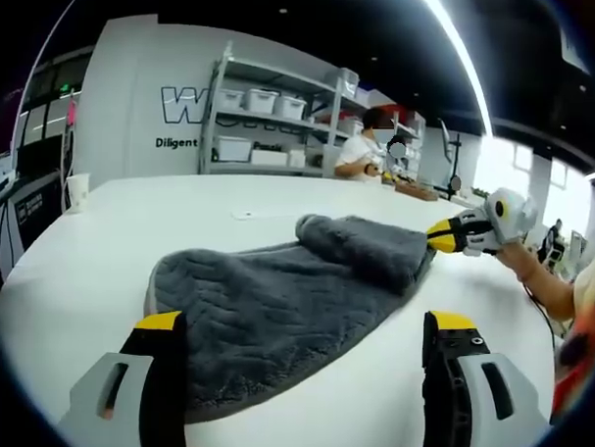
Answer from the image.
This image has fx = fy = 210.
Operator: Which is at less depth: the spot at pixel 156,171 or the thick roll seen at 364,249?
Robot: the thick roll seen at 364,249
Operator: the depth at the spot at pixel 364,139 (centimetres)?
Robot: approx. 147.5 cm
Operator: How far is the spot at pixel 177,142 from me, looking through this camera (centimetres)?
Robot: approx. 203.1 cm
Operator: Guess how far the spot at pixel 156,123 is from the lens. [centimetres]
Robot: approx. 177.1 cm
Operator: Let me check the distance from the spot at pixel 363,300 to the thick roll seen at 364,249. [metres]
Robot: approx. 0.062 m
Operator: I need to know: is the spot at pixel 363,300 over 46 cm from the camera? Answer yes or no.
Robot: no
